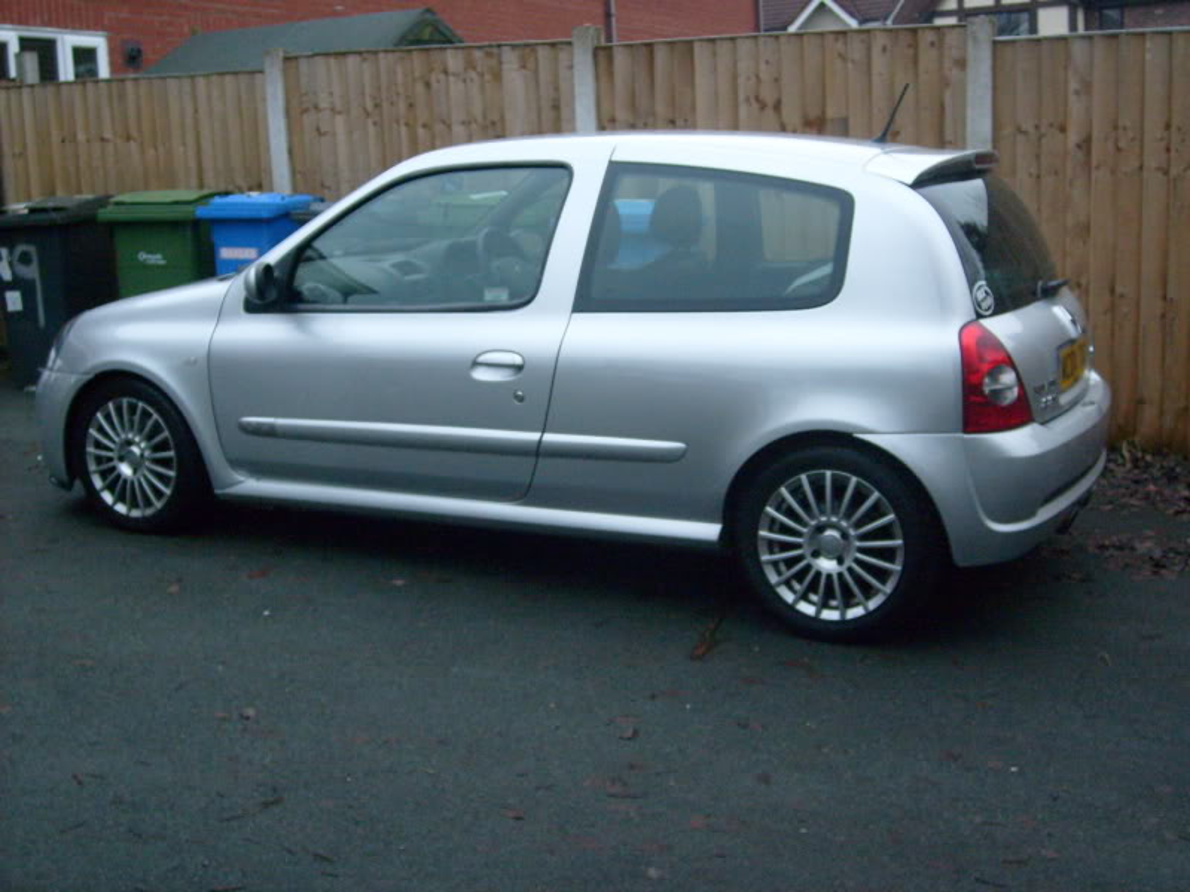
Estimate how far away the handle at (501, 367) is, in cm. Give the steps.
Edge pixels: (471, 365), (525, 365)
Real size: about 15.8 cm
Size in the image = 525 - 471 = 54 px
Focal length: about 1480 px
Distance from the camera = focal length * real size / size in the image = 1480 * 15.8 / 54 = 433.0 cm
